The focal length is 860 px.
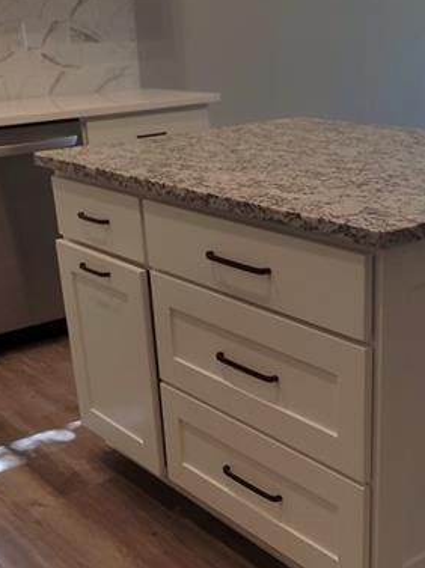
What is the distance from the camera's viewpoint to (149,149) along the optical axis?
2242 millimetres

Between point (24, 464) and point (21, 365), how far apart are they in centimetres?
82

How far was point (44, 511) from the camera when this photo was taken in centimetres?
228

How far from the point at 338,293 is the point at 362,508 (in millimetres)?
407

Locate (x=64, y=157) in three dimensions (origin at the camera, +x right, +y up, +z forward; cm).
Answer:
(-36, 30, 221)

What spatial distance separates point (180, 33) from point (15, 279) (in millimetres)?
1547

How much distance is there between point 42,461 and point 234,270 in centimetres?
115

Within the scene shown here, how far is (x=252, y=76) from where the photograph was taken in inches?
176

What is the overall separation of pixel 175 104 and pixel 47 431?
152 centimetres

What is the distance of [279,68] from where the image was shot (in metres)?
4.55

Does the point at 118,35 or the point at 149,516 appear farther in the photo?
the point at 118,35

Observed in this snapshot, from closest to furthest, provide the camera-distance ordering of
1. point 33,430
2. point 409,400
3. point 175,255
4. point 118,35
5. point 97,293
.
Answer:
point 409,400, point 175,255, point 97,293, point 33,430, point 118,35

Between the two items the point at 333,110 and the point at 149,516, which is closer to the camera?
the point at 149,516

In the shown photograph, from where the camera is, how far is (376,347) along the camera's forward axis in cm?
142

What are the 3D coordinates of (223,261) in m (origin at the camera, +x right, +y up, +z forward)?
(0.02, 0.04, 1.72)

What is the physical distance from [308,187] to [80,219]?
77 centimetres

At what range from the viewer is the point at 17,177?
3.28 meters

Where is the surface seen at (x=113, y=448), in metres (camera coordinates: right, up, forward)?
(-0.28, -0.47, 2.43)

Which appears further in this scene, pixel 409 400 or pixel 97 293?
pixel 97 293

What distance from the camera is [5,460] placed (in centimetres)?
257

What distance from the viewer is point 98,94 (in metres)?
3.98

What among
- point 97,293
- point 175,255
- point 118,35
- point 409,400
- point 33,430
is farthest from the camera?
point 118,35

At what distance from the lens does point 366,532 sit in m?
1.54
